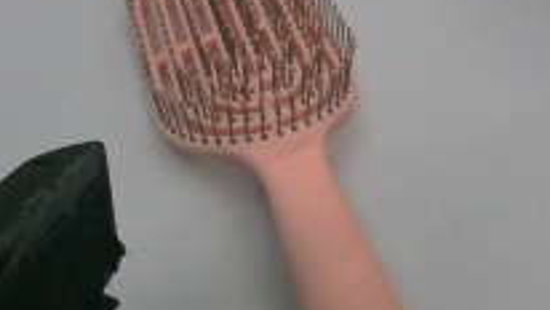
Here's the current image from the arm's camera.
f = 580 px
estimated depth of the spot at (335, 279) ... 0.150 m.
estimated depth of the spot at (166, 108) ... 0.212 m.
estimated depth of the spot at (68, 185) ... 0.086 m.
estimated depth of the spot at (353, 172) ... 0.200 m.
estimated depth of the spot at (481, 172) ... 0.196 m.
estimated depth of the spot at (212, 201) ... 0.196 m.
